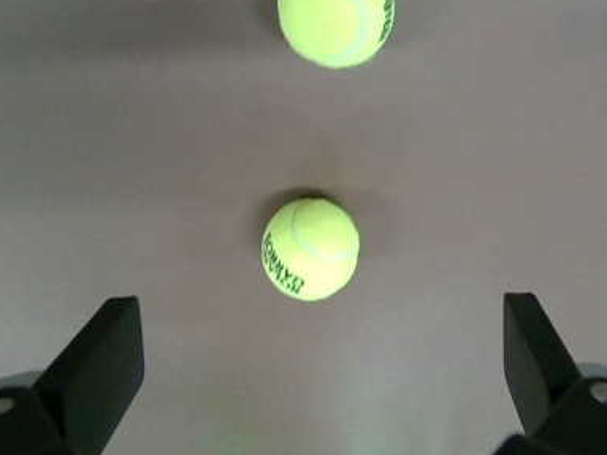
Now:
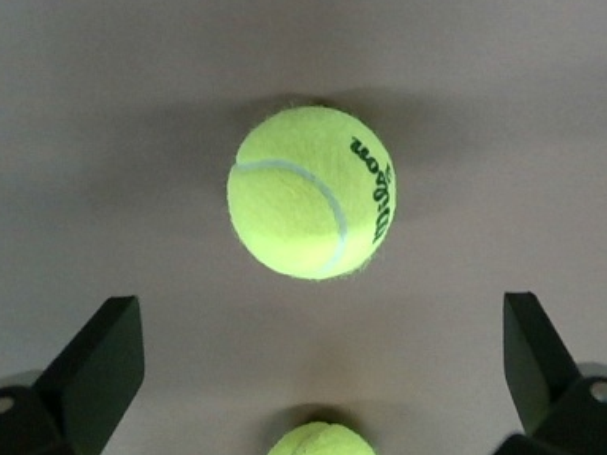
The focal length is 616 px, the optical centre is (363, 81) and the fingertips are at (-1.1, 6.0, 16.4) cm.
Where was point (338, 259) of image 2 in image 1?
[355, 48]
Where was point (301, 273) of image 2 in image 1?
[323, 59]
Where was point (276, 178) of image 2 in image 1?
out of view
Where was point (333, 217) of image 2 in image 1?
[357, 16]
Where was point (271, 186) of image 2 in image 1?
out of view
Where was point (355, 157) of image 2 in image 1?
out of view
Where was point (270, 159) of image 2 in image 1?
out of view
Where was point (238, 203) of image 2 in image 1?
[289, 4]
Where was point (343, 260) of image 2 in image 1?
[357, 51]
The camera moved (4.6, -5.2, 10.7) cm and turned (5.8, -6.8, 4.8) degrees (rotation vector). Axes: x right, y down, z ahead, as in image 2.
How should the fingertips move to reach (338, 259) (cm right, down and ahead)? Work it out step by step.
Same point in image 1: (355, 48)
Lens distortion: small
Without the rotation = (355, 48) rotated by (-5.8, 6.8, -4.8) degrees = (428, 108)
Shift in y = 108 - 259 = -151 px
Pixels from centre = 108 - 81 = 27 px
Depth = (focal length * move down - pixels from centre * move ahead) / shift = (616 * (-5.2) - 27 * 10.7) / (-151) = (-3203.2 - 288.9) / (-151) = -3492.1 / (-151) = 23.1 cm
Right of the camera = (x - centre x) * depth / focal length = (338 - 363) * 23.1 / 616 = -0.9 cm
Down from the camera = (y - centre y) * depth / focal length = (259 - 81) * 23.1 / 616 = 6.7 cm
From the fingertips = (right, down, depth) - fingertips = (-0.9, 6.7, 23.1) - (-1.1, 6.0, 16.4) = (0.2, 0.7, 6.7) cm
If I closed now, would that point be between the fingertips? no
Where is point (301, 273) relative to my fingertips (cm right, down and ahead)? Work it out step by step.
Same point in image 1: (323, 59)
Lens distortion: small
Without the rotation = (323, 59) rotated by (-5.8, 6.8, -4.8) degrees = (397, 122)
Shift in y = 122 - 273 = -151 px
Pixels from centre = 122 - 81 = 41 px
Depth = (focal length * move down - pixels from centre * move ahead) / shift = (616 * (-5.2) - 41 * 10.7) / (-151) = (-3203.2 - 438.7) / (-151) = -3641.9 / (-151) = 24.1 cm
Right of the camera = (x - centre x) * depth / focal length = (301 - 363) * 24.1 / 616 = -2.4 cm
Down from the camera = (y - centre y) * depth / focal length = (273 - 81) * 24.1 / 616 = 7.5 cm
From the fingertips = (right, down, depth) - fingertips = (-2.4, 7.5, 24.1) - (-1.1, 6.0, 16.4) = (-1.3, 1.5, 7.7) cm
If I closed now, would that point be between the fingertips? no
